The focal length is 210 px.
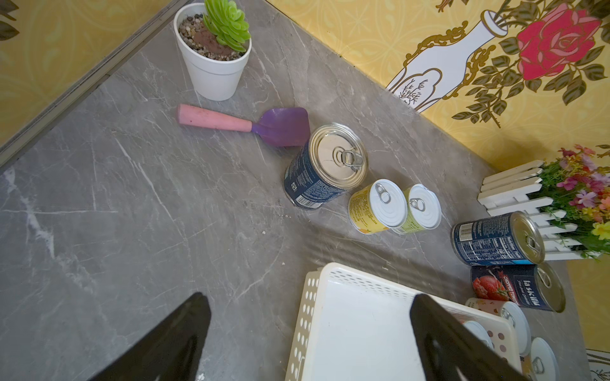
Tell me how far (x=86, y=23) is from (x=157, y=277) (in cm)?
33.6

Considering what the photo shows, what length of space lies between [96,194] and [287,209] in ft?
0.77

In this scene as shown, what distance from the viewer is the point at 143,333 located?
0.23 m

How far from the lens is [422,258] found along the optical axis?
0.41 metres

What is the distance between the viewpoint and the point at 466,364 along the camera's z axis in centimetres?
6.3

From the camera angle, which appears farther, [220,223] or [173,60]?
[173,60]

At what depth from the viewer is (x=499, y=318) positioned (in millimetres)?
323

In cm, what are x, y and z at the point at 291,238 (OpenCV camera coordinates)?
(-2.3, 7.6, 32.3)

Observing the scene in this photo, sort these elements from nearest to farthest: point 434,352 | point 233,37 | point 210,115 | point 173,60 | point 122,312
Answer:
1. point 434,352
2. point 122,312
3. point 233,37
4. point 210,115
5. point 173,60

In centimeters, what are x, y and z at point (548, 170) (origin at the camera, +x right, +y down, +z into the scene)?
(51.1, -2.8, 44.8)

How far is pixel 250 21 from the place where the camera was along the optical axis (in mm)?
427

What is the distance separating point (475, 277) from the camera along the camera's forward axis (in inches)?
17.11

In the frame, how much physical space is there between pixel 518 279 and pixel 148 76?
26.77 inches

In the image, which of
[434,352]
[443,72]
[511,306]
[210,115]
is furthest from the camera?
[443,72]

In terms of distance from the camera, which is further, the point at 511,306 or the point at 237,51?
the point at 511,306

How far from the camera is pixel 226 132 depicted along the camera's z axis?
1.094 feet

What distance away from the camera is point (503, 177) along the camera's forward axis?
52.5cm

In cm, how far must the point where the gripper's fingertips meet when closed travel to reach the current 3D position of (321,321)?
24.3

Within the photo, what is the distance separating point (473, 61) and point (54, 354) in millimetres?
760

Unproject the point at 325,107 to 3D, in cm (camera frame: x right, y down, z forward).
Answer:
(3.9, -14.8, 43.5)

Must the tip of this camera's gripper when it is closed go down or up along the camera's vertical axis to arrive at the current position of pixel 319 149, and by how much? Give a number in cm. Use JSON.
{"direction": "up", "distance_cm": 9.1}

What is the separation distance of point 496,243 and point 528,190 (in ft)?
0.59

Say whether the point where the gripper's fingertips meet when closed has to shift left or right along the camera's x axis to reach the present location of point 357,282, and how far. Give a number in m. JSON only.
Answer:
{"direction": "right", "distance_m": 0.076}

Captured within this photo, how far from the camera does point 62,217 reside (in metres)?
0.23

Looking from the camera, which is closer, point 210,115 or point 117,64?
point 210,115

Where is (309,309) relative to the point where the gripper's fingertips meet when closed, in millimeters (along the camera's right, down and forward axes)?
(4, 94, 166)

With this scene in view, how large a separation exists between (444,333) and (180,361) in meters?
0.10
